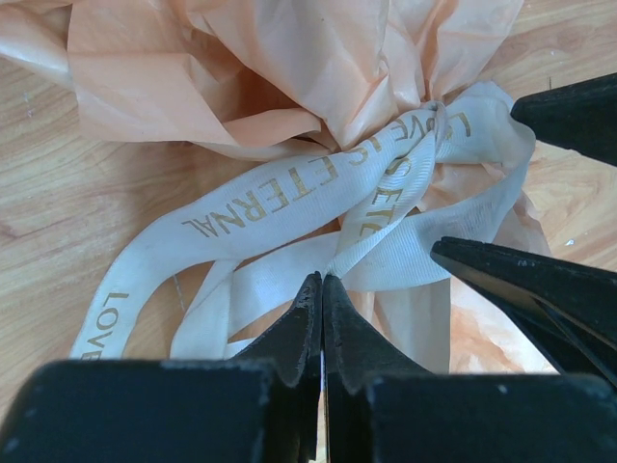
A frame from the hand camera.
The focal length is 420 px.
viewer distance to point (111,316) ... 17 cm.
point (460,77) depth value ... 15 cm.
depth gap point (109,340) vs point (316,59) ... 6 cm.
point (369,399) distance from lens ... 3 cm.
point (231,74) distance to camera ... 12 cm.
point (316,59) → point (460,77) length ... 6 cm.
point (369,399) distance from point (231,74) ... 11 cm.
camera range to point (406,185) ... 13 cm.
